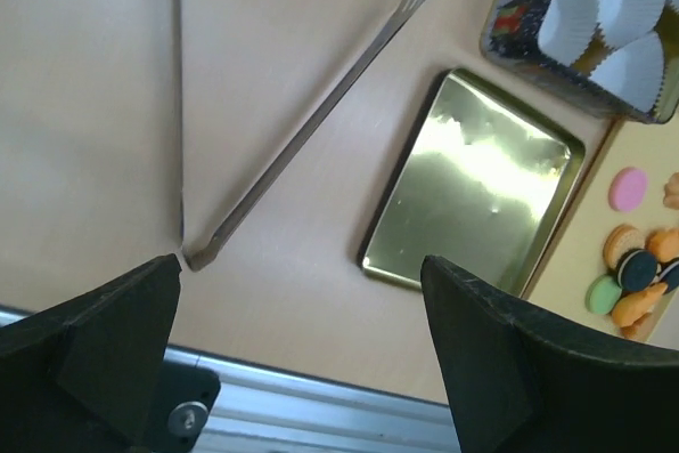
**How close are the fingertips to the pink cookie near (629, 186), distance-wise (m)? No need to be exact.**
About 0.43 m

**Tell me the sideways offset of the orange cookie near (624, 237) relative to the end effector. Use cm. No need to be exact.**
32 cm right

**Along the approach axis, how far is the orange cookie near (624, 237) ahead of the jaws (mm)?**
About 181 mm

